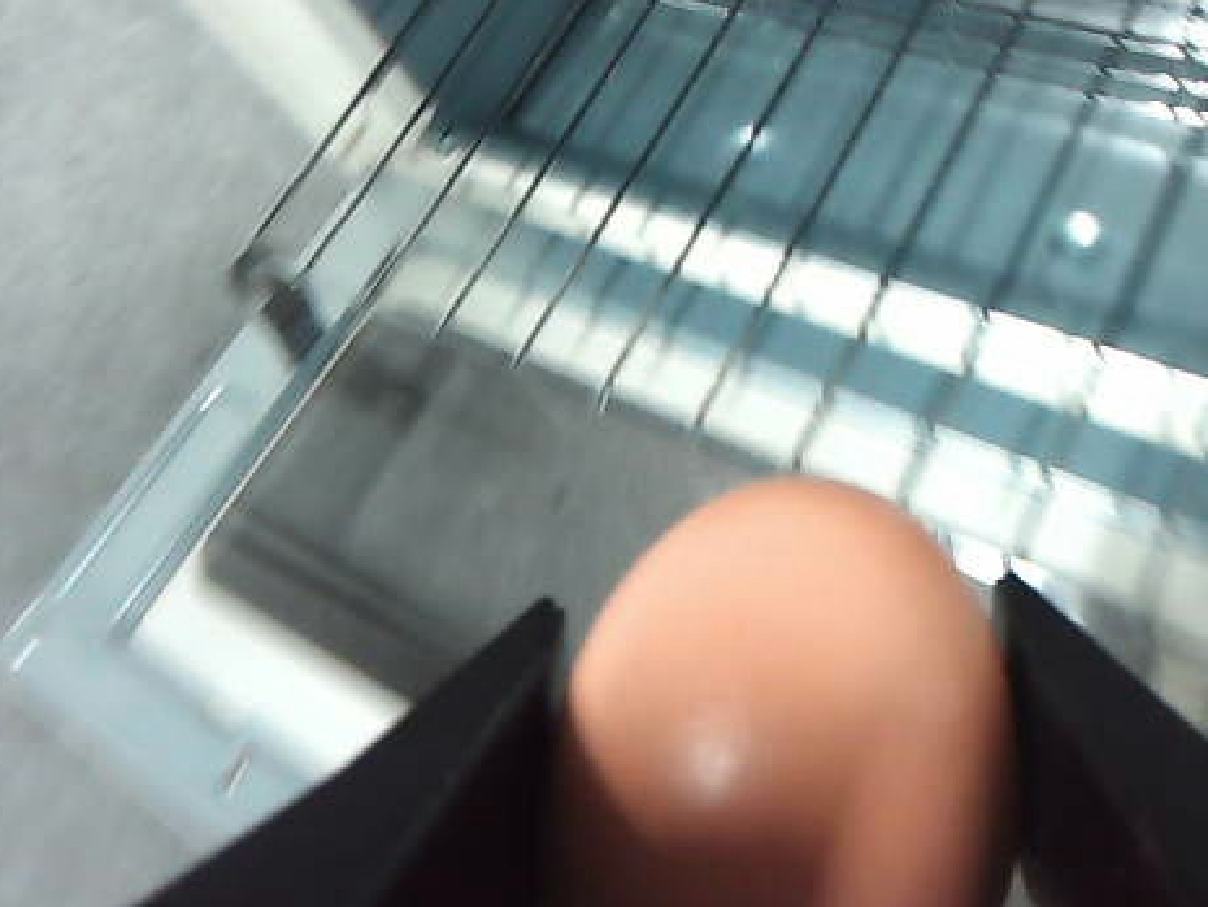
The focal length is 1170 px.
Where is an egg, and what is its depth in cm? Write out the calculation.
Location: (783, 757)
Opposite edges: (562, 725), (1009, 725)
Span in pixels = 1009 - 562 = 447 px
Physical span: about 3.8 cm
Depth = focal length * physical span / span in pixels = 1170 * 3.8 / 447 = 9.9 cm
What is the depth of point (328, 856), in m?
0.074
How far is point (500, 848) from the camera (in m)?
0.094
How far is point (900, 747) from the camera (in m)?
0.094
